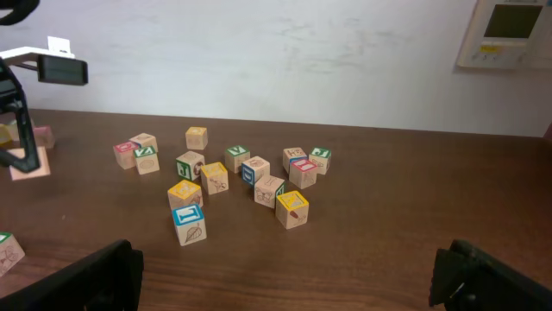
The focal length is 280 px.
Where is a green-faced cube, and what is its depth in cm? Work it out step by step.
Location: (236, 154)
Opposite edges: (237, 145), (237, 172)
Span in the image = 172 − 145 = 27 px
Physical span ≈ 4.3 cm
Depth = focal length × physical span / span in the image = 280 × 4.3 / 27 = 44.6 cm
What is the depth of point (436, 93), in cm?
57.6
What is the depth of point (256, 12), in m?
0.521
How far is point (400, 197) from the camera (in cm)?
40.3
